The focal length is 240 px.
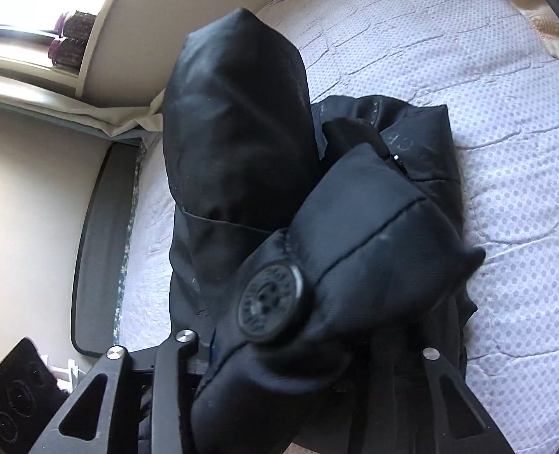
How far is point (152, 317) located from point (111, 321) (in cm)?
55.6

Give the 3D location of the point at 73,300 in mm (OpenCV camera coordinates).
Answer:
(-941, 334, 764)

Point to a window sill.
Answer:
(21,70)

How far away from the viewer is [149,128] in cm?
83.5

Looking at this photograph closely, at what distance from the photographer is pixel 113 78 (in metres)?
0.72

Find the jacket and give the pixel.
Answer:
[234,140]

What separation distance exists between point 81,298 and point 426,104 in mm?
1290

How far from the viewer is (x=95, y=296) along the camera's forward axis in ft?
2.74

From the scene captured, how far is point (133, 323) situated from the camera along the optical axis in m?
0.70

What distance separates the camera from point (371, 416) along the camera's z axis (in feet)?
0.14

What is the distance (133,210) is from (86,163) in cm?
40.5

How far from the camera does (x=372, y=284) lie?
52mm

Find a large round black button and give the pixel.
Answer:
[269, 302]

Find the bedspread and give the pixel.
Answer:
[507,159]

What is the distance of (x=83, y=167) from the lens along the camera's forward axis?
927 mm

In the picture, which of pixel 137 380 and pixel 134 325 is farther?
pixel 134 325

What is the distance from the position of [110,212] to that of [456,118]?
1.29m

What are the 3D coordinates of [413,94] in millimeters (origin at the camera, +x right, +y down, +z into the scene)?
(134, -132, 187)

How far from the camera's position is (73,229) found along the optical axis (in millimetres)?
846

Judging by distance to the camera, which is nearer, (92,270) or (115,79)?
(115,79)

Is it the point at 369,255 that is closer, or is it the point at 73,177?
the point at 369,255
